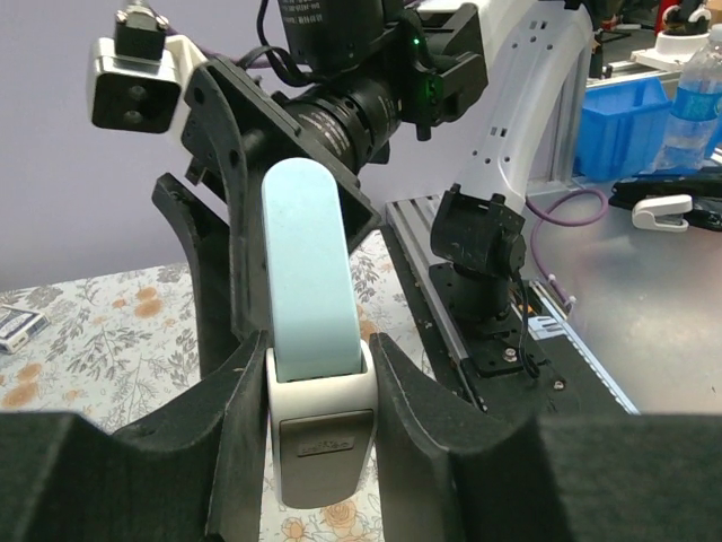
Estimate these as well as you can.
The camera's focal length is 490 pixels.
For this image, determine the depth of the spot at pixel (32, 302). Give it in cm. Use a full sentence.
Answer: From the viewpoint of this photo, the spot at pixel (32, 302) is 69.2 centimeters away.
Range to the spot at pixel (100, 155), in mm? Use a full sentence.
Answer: In this image, the depth of the spot at pixel (100, 155) is roughly 705 millimeters.
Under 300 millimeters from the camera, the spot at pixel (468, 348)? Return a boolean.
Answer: false
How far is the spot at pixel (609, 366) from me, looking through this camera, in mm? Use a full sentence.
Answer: The spot at pixel (609, 366) has a depth from the camera of 495 millimeters.
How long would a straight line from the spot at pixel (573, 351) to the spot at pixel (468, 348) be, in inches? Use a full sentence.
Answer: The straight-line distance between the spot at pixel (573, 351) and the spot at pixel (468, 348) is 4.2 inches.
